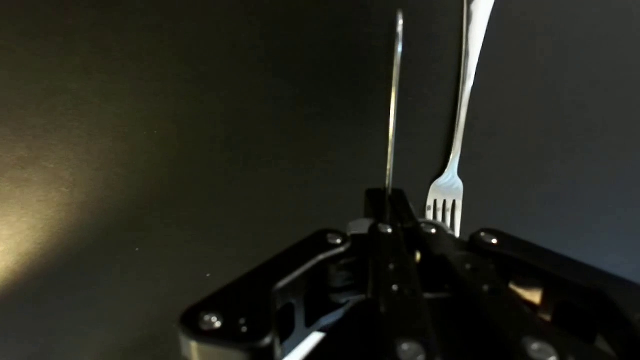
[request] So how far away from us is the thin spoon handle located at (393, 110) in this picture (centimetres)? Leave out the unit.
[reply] 23.2
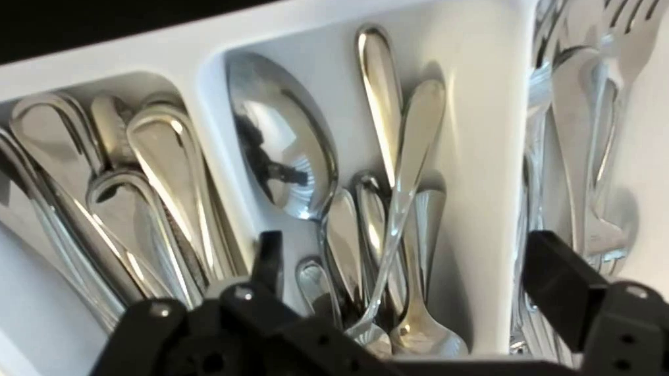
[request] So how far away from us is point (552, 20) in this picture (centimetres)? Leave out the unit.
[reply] 18.2
